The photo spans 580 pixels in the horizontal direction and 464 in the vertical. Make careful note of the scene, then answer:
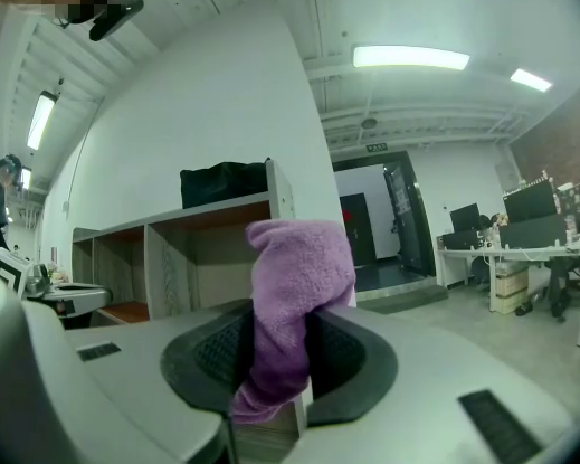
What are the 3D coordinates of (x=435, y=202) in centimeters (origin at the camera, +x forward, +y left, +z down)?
(257.2, -271.3, -47.1)

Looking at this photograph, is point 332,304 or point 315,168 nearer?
point 332,304

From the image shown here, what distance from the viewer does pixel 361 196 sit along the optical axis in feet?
11.054

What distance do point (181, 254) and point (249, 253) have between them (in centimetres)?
15.7

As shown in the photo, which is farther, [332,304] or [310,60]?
[310,60]

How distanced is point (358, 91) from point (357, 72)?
0.899 ft

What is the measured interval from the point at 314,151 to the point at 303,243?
30.9cm

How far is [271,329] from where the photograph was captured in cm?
8.6

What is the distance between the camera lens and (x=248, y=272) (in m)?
0.349

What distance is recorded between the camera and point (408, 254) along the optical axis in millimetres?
3016

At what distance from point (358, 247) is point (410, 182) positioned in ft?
5.404

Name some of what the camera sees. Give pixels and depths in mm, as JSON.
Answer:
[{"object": "cloth", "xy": [296, 301], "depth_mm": 87}]

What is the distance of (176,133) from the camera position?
446 mm

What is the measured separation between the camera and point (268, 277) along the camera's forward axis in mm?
96

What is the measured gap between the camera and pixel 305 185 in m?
0.340

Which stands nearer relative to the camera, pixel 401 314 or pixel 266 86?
pixel 266 86

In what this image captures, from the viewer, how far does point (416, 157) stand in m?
2.673

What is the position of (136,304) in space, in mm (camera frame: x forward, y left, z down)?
(390, 467, 240)
